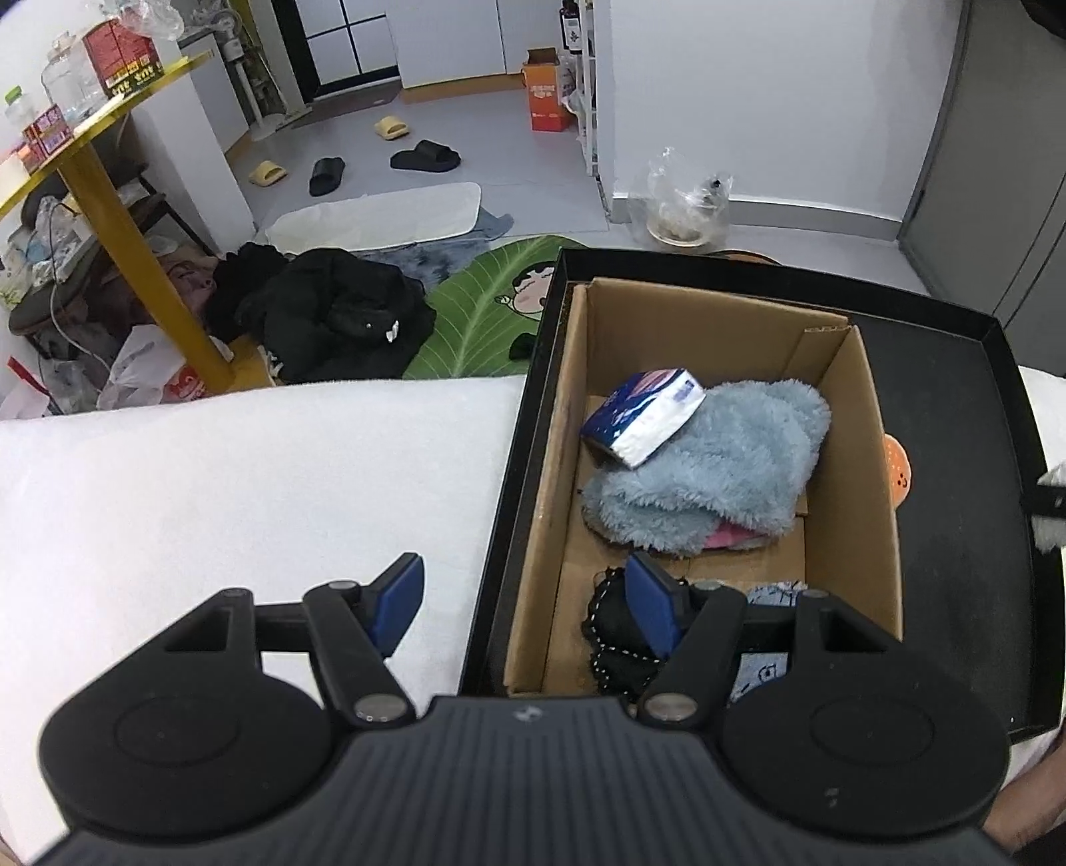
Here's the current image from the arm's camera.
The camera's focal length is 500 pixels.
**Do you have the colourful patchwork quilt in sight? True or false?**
false

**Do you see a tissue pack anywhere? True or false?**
true

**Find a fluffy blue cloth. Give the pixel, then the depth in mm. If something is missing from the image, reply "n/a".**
(713,467), 211 mm

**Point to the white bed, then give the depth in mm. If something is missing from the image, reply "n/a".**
(234,480), 324 mm

